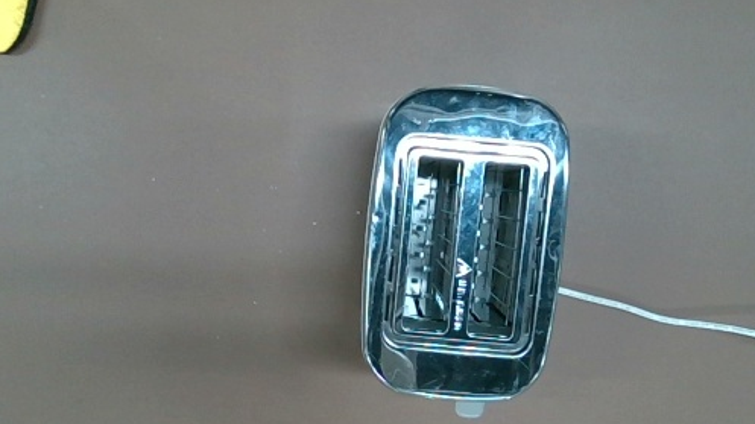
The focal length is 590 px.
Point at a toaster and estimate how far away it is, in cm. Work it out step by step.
Pixel: (468, 257)
Opposite edges: (451, 398), (477, 86)
Apparent size = sqrt((477 - 451)^2 + (398 - 86)^2) = 313 px
Actual size: about 25.0 cm
Depth = focal length * actual size / apparent size = 590 * 25.0 / 313 = 47.1 cm
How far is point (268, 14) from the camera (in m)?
0.629
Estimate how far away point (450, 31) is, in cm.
62.9
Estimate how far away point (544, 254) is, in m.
0.471
